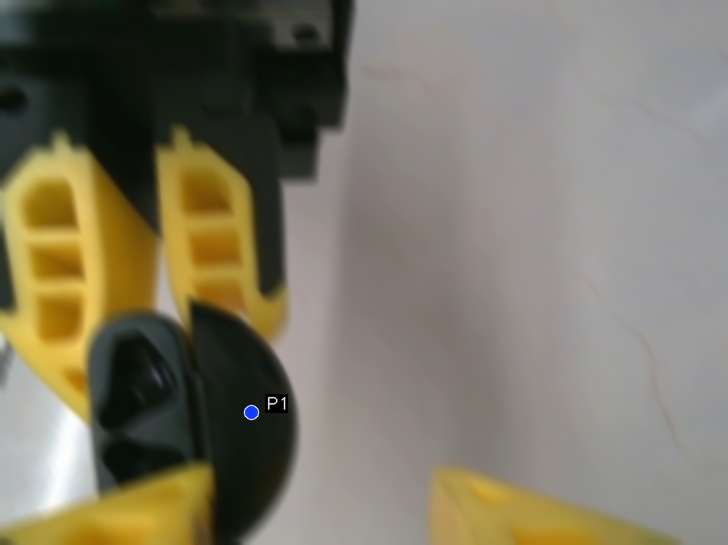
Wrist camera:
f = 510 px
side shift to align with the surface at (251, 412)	1.4 cm to the left
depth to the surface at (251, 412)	9.1 cm
